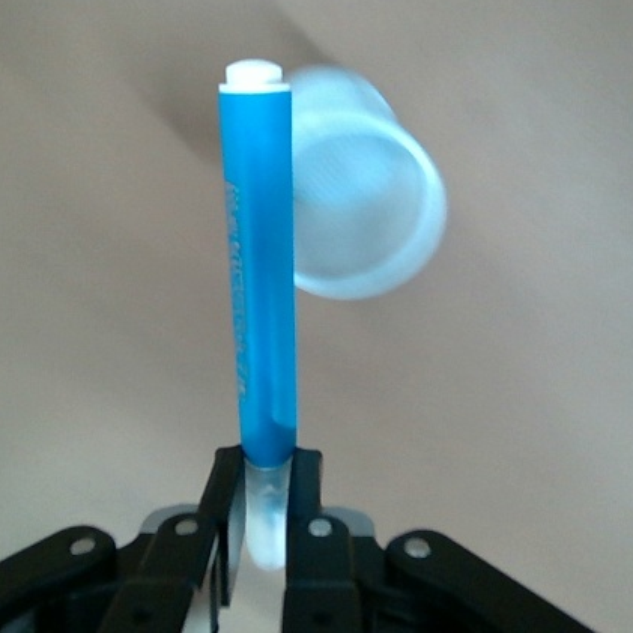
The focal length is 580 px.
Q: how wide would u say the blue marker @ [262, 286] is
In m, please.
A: 0.014
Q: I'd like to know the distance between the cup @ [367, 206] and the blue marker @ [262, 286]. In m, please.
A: 0.219
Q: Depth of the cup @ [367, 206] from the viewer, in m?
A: 0.338
